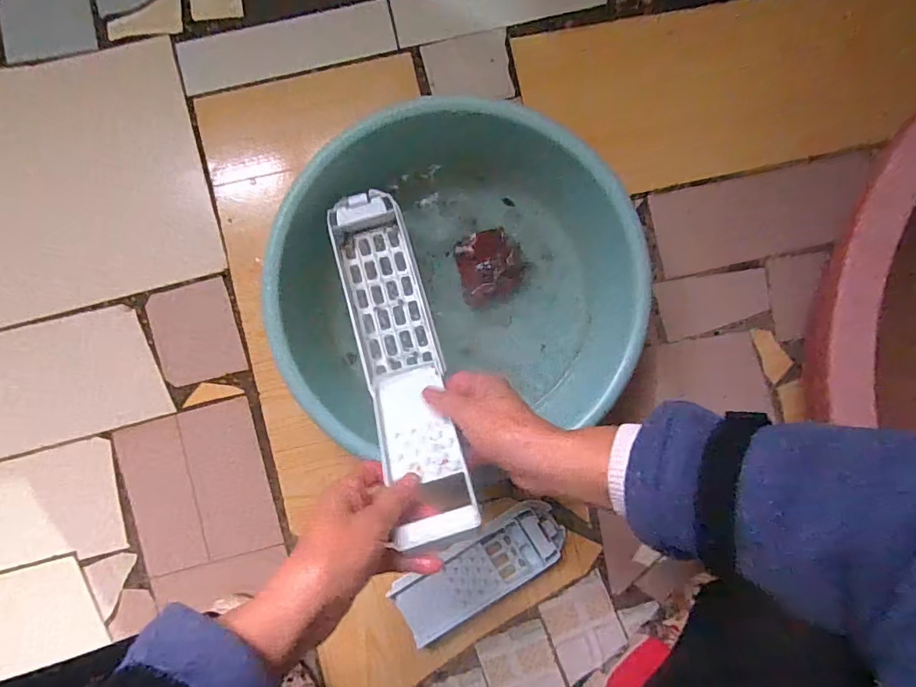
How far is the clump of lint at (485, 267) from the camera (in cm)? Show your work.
Edges: (478, 231), (500, 301)
Physical size ≈ 7.6 cm
Size in the image = √((500 − 478)² + (301 − 231)²) = 73 px
Focal length ≈ 510 px
Distance from the camera = focal length × physical size ÷ size in the image = 510 × 7.6 ÷ 73 = 53.1 cm
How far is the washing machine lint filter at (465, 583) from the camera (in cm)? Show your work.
Edges: (402, 618), (556, 521)
Physical size ≈ 19.5 cm
Size in the image = √((556 − 402)² + (618 − 521)²) = 182 px
Distance from the camera = focal length × physical size ÷ size in the image = 510 × 19.5 ÷ 182 = 54.6 cm
